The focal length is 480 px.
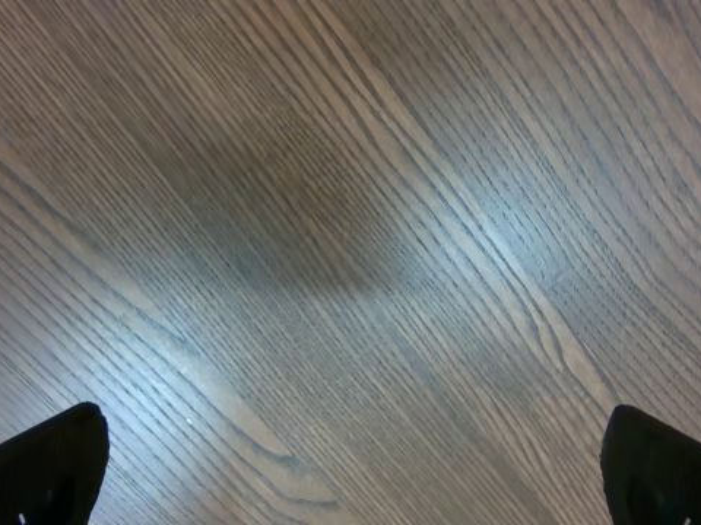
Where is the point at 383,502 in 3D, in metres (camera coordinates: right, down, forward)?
(0.019, 0.138, 0.272)

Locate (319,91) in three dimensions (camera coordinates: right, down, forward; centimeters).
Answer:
(-1.5, -8.1, 22.3)

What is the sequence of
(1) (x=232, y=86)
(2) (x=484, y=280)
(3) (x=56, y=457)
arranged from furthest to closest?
(2) (x=484, y=280)
(1) (x=232, y=86)
(3) (x=56, y=457)

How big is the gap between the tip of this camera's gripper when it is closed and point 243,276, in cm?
15.8

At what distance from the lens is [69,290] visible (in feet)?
0.79

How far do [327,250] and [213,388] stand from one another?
0.10 metres

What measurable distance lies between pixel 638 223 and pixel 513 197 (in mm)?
67

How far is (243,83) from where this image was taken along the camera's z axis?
0.22 m

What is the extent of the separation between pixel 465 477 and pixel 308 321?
5.06 inches

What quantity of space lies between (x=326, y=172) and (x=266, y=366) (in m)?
0.11

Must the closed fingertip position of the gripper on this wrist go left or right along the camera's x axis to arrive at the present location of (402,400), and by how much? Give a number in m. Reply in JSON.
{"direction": "right", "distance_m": 0.030}

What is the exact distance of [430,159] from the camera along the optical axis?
9.07 inches

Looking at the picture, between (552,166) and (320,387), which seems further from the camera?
(320,387)

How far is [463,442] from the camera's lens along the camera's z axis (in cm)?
26.4

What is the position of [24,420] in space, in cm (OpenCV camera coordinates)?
(-17.9, 8.7, 25.6)

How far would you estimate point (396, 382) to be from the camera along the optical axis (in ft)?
0.84

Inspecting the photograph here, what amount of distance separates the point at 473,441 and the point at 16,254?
26.1cm

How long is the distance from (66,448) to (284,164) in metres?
0.17

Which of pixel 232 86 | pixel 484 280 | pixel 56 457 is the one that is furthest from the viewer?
pixel 484 280

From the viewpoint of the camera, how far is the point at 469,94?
0.22 meters

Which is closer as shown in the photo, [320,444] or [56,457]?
[56,457]

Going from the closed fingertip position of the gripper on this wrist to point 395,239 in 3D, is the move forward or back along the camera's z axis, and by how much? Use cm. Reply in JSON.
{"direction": "forward", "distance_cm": 14.3}

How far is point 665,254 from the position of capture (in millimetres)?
243

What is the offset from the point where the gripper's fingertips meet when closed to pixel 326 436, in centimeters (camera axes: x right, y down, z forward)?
(-1.2, 6.2, 16.7)

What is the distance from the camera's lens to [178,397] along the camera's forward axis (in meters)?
0.26

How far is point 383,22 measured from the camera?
217 mm

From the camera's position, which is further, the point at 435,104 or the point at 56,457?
the point at 435,104
